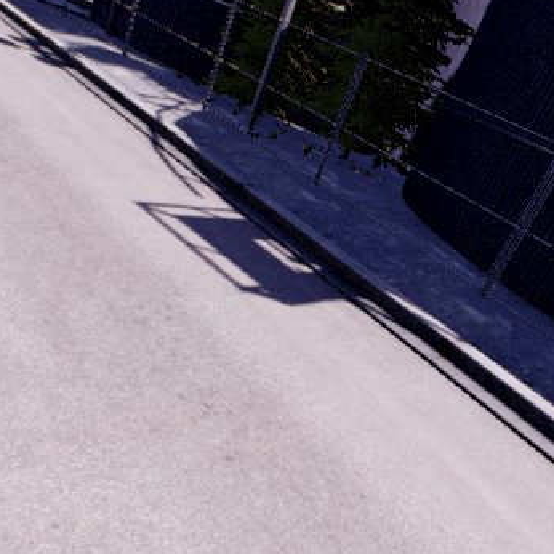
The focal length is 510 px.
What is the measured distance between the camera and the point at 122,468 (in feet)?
11.3

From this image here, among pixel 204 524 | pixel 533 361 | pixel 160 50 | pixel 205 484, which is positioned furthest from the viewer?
pixel 160 50

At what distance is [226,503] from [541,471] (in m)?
3.59

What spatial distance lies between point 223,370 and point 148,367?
670 mm

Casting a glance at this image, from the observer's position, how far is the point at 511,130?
37.9 feet

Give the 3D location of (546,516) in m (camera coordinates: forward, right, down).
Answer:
(4.35, 2.54, 2.26)

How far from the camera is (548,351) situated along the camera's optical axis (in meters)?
8.25

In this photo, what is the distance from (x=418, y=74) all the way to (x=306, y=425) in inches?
587

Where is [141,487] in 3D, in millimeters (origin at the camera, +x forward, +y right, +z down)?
(3350, -839, 1358)

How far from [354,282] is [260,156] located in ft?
22.1

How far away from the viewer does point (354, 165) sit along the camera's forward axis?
18.5 m

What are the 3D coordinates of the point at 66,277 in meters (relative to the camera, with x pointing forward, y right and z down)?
(5.33, -1.98, 0.04)

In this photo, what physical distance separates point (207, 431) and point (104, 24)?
80.3ft

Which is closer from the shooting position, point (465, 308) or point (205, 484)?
point (205, 484)

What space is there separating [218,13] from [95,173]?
1511 centimetres

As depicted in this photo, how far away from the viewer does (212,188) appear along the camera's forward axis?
9735 millimetres

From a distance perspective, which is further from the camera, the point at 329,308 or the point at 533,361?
the point at 533,361

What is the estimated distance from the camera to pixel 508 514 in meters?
4.20

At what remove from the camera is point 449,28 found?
17.1 meters

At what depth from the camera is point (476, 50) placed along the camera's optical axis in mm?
14336

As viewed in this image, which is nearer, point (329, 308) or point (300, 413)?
point (300, 413)

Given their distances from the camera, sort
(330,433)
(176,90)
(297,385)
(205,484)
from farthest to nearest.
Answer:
(176,90) > (297,385) > (330,433) > (205,484)

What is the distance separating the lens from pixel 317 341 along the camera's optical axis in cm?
591
